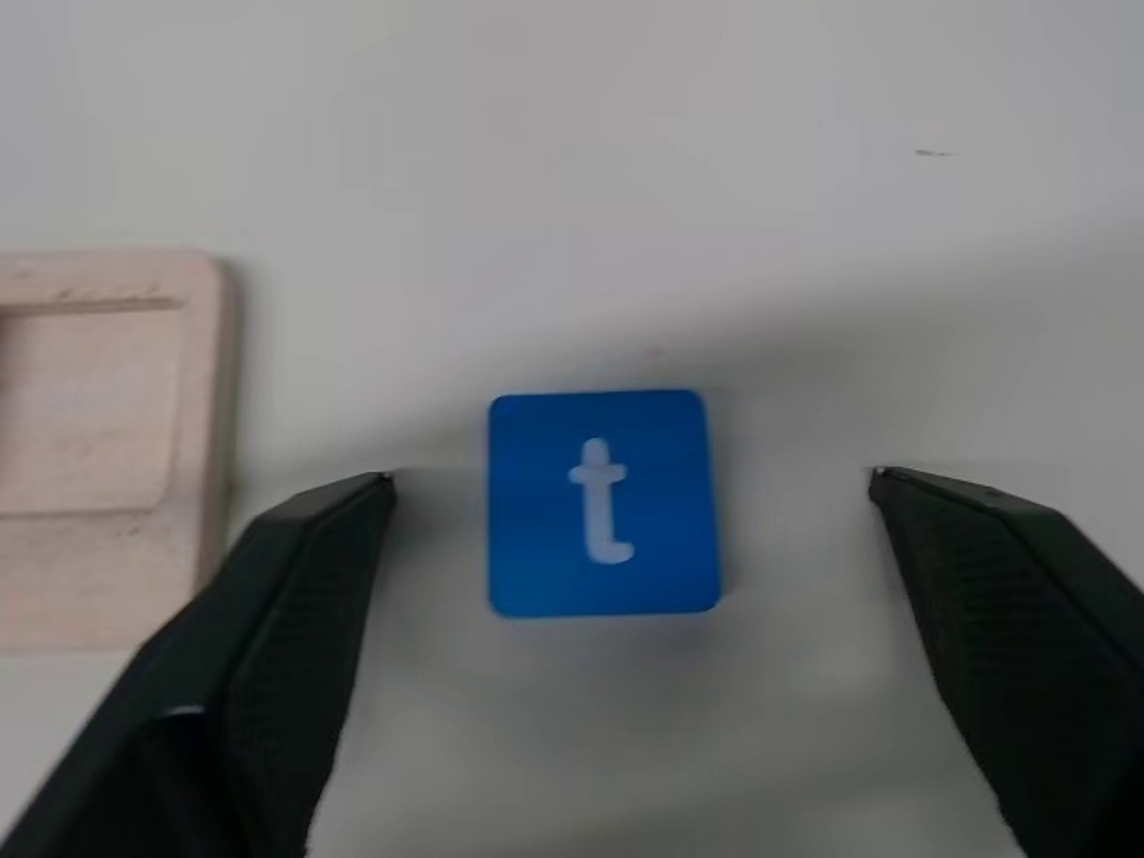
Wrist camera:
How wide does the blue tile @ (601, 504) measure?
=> 3.0 centimetres
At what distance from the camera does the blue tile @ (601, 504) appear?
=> 9.4 centimetres
